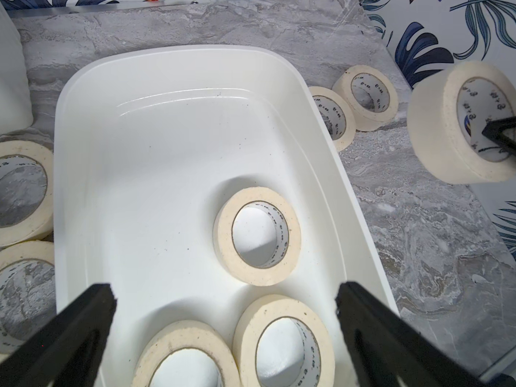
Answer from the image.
**As seen in the picture, which way should the gripper move horizontally to close the gap between itself and the cream art tape roll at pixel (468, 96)?**
right

**Does moving the gripper forward 7.5 centimetres result in the fingertips stopping short of the cream art tape roll? Return a boolean.**
true

